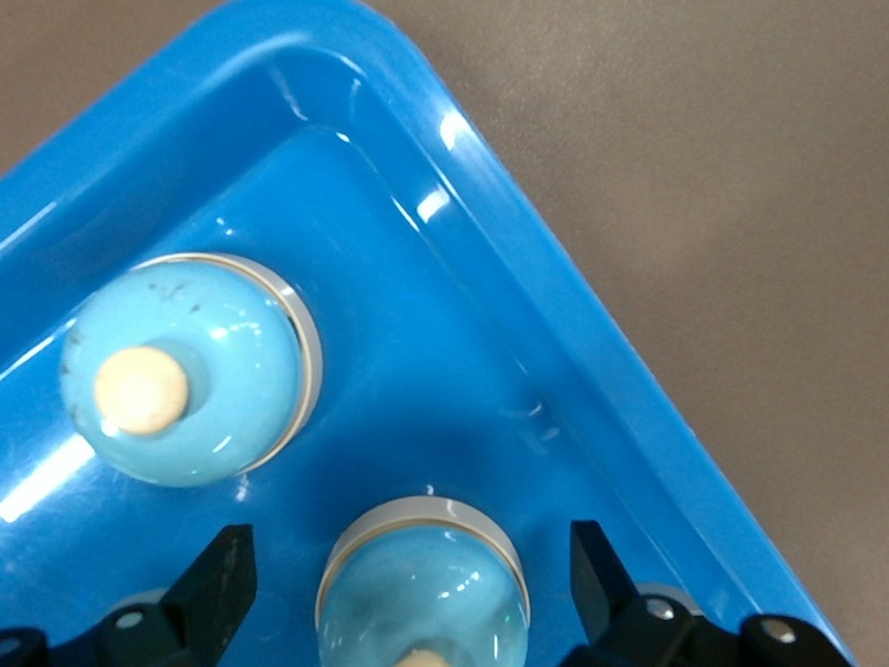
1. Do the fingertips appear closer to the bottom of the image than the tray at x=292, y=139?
Yes.
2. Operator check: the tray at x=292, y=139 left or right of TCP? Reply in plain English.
Hmm, left.
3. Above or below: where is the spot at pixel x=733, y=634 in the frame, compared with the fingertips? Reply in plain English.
In the frame, the spot at pixel x=733, y=634 is below the fingertips.
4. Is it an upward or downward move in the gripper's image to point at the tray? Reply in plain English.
Move the hand up.
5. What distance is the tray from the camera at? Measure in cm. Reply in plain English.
Roughly 15.2 centimeters from the viewpoint.
